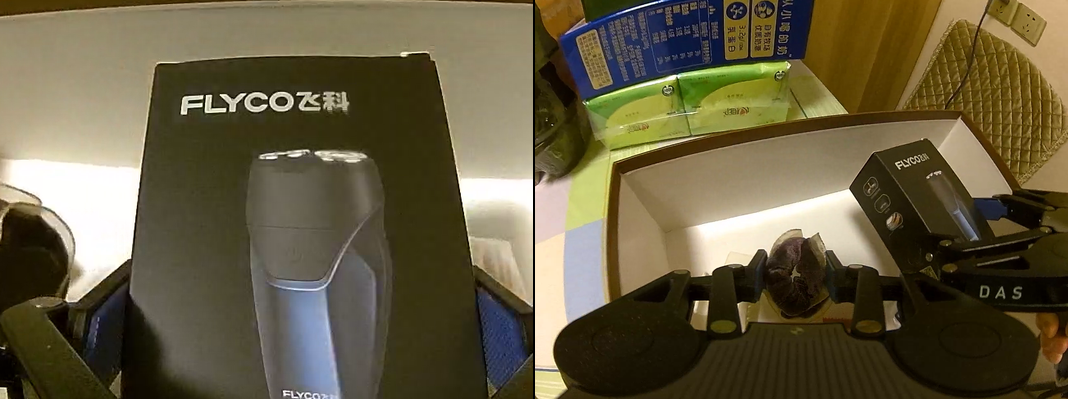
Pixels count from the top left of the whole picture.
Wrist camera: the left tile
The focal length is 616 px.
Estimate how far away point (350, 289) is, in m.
0.114
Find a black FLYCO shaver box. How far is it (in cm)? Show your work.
Location: (299, 240)
Endpoints: (133, 253), (467, 249)
Apparent span = √((467 - 133)² + (253 - 249)²) = 334 px
Real span ≈ 6.8 cm
Depth = focal length · real span / apparent span = 616 · 6.8 / 334 = 12.5 cm
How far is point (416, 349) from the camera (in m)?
0.108
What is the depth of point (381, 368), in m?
0.106
